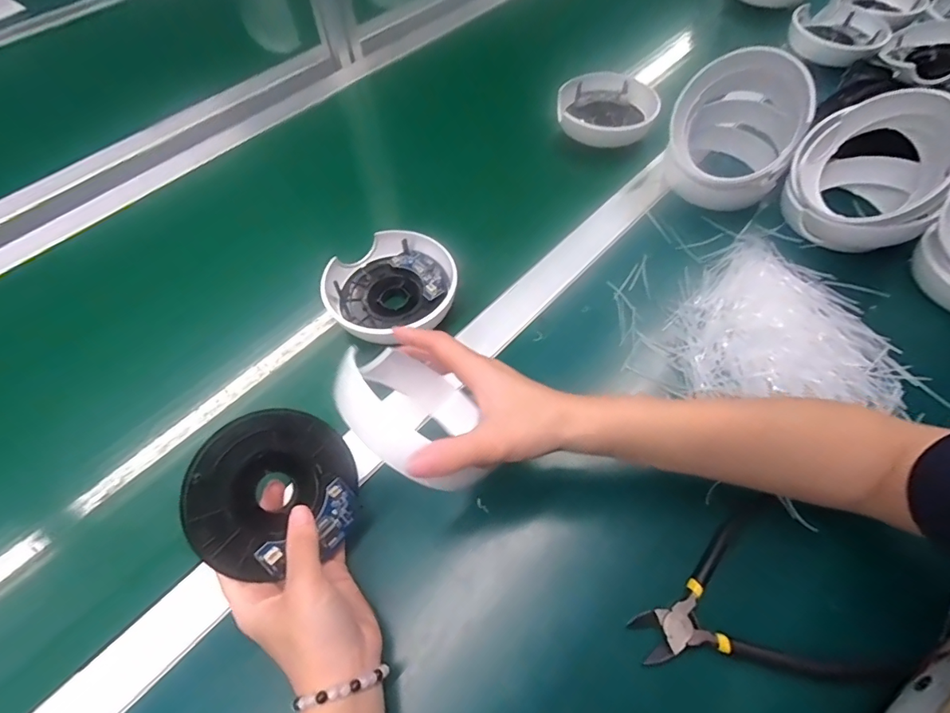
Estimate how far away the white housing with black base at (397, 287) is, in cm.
44.0
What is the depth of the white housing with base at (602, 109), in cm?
57.2
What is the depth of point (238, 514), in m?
0.292
